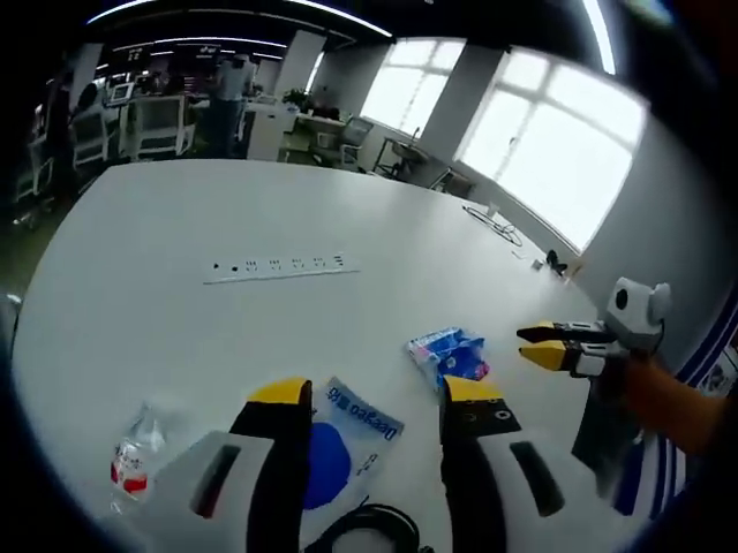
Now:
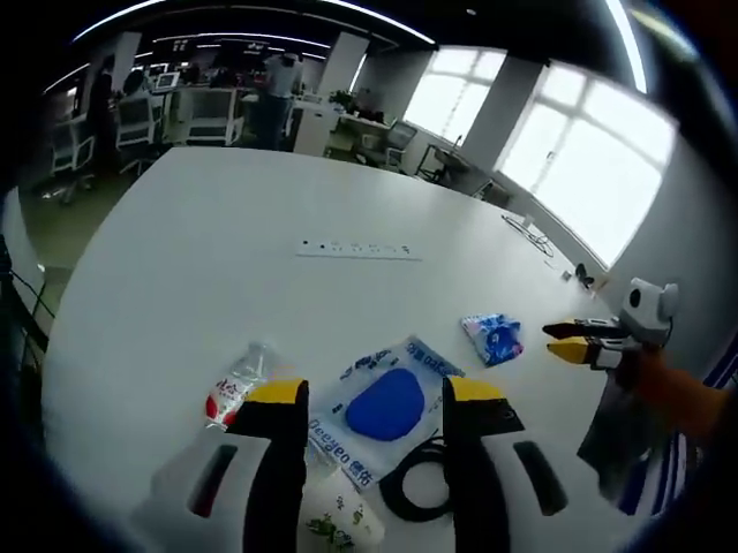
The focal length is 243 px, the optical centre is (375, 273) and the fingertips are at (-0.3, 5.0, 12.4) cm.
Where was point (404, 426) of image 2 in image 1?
[327, 492]
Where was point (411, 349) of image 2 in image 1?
[333, 396]
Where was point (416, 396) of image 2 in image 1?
[341, 456]
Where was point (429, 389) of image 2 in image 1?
[357, 446]
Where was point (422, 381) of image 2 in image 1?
[347, 437]
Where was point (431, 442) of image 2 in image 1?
[365, 508]
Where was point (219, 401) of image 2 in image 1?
[118, 467]
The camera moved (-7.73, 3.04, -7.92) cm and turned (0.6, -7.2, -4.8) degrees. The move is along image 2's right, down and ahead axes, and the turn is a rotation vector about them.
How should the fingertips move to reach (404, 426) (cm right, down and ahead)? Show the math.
In image 1: (327, 492)
Lens distortion: too large to triangulate
Depth by eye ≈ 23.6 cm
Right of the camera ≈ 3.2 cm
Down from the camera ≈ 17.4 cm
Offset = (right, down, depth) - fingertips = (3.2, 17.4, 23.6) - (-0.3, 5.0, 12.4) = (3.5, 12.4, 11.2) cm
Is that point where the fingertips would close? no
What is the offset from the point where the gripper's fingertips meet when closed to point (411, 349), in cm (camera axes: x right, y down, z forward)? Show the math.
In image 1: (333, 396)
Lens distortion: too large to triangulate
Depth by eye ≈ 32.9 cm
Right of the camera ≈ 5.0 cm
Down from the camera ≈ 10.7 cm
Offset = (right, down, depth) - fingertips = (5.0, 10.7, 32.9) - (-0.3, 5.0, 12.4) = (5.3, 5.7, 20.5) cm
Is that point where the fingertips would close? no
